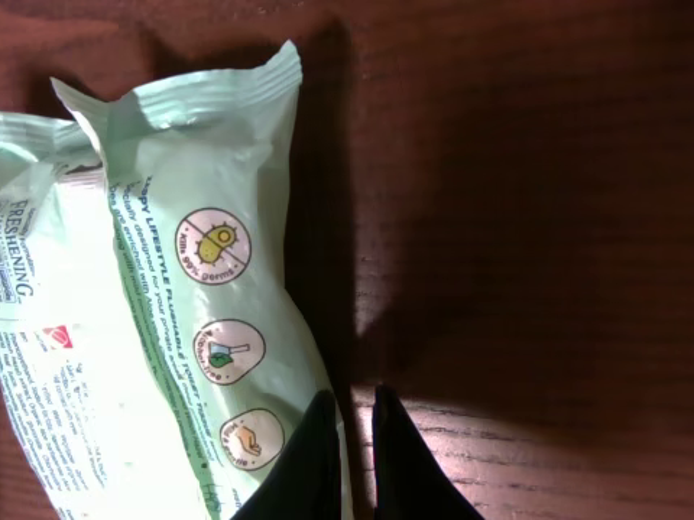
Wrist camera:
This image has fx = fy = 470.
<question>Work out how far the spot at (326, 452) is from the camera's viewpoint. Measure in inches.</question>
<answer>2.9 in</answer>
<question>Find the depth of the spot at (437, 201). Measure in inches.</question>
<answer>3.7 in</answer>
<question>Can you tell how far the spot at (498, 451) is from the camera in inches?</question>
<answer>4.0 in</answer>
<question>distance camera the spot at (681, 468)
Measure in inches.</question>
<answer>3.6 in</answer>
